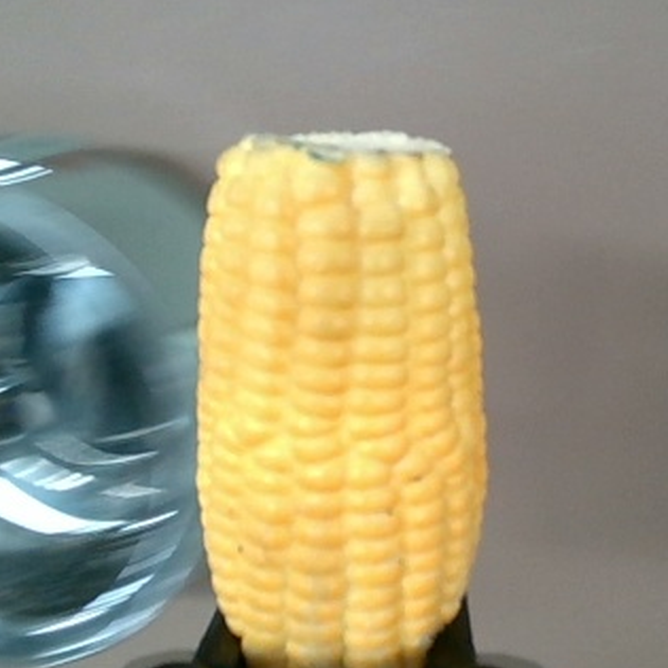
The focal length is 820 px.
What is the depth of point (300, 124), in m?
0.432
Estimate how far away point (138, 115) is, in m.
0.447
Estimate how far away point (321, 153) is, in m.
0.109
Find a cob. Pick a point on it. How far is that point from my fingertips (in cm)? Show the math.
Where the fingertips would meet: pixel (352, 622), depth ≈ 16.4 cm
Cob: pixel (342, 416), depth ≈ 11.3 cm
Forward = object depth - fingertip depth = 11.3 - 16.4 = -5.1 cm
Right of the fingertips ≈ 0.2 cm
Down from the fingertips ≈ -4.7 cm
Straight-line distance = √(forward² + right² + down²) = √((-5.1)² + 0.2² + (-4.7)²) = 6.9 cm
